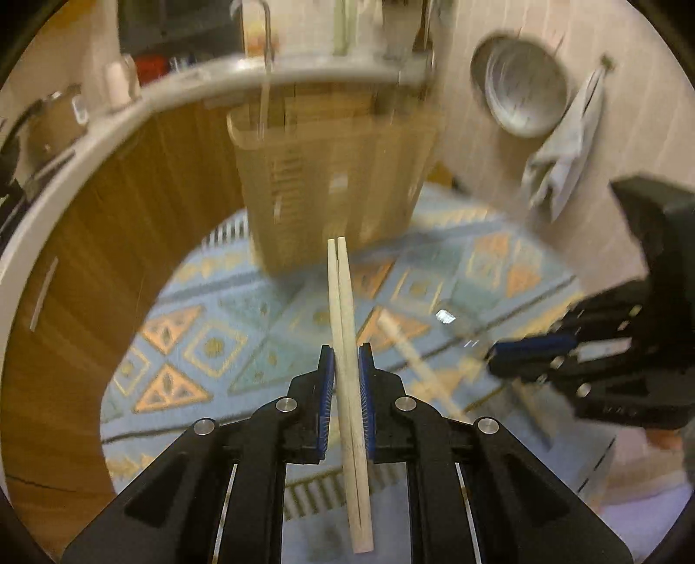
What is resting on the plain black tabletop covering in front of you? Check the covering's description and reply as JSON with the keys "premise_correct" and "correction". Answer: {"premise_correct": false, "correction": "The table covering is not plain black; it is light blue with a colourful geometric pattern."}
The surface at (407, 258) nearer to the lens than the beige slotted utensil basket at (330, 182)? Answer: no
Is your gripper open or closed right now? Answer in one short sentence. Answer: My gripper is closed around a pair of thin pale sticks.
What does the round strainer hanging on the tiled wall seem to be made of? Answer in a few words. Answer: Silvery metal
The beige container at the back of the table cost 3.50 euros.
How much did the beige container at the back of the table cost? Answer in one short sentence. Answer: The beige container cost 3.50 euros.
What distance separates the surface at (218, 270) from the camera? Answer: 262 mm, roughly.
